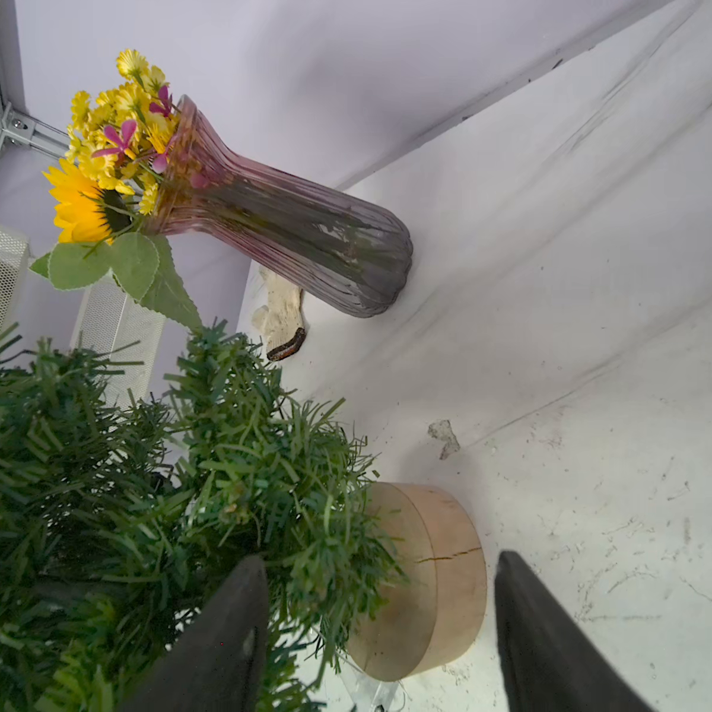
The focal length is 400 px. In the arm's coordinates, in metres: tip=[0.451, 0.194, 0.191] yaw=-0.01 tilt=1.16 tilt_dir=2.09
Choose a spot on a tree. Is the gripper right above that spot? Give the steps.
Tree: pixel (29, 493)
Spot straight below the gripper: (639, 567)
Gap right in the image ≈ -0.114 m
Gap up in the image ≈ 0.021 m
Image right, in the arm's axes = (cos(yaw), sin(yaw)) = (cos(-0.01), sin(-0.01)) = (1.000, -0.010)
Image up, in the arm's axes = (-sin(yaw), cos(yaw)) = (0.010, 1.000)
Move = gap right × image right + gap up × image up = -0.114 × (1.000, -0.010) + 0.021 × (0.010, 1.000) = (-0.114, 0.022) m
Target = tip + move = (0.451, 0.194) + (-0.114, 0.022) = (0.337, 0.216) m
Distance to move = √((-0.114)² + 0.022²) = 0.116 m
Lined up (within 0.02 m)? 0.116 ≥ 0.02, so no
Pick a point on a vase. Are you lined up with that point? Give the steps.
Vase: pixel (292, 234)
Spot straight below the gripper: (639, 567)
Gap right in the image ≈ -0.159 m
Gap up in the image ≈ 0.223 m
Image right, in the arm's axes = (cos(yaw), sin(yaw)) = (cos(-0.01), sin(-0.01)) = (1.000, -0.010)
Image up, in the arm's axes = (-sin(yaw), cos(yaw)) = (0.010, 1.000)
Move = gap right × image right + gap up × image up = -0.159 × (1.000, -0.010) + 0.223 × (0.010, 1.000) = (-0.157, 0.225) m
Target = tip + move = (0.451, 0.194) + (-0.157, 0.225) = (0.294, 0.419) m
Distance to move = √((-0.157)² + 0.225²) = 0.274 m
Lined up (within 0.02 m)? 0.274 ≥ 0.02, so no
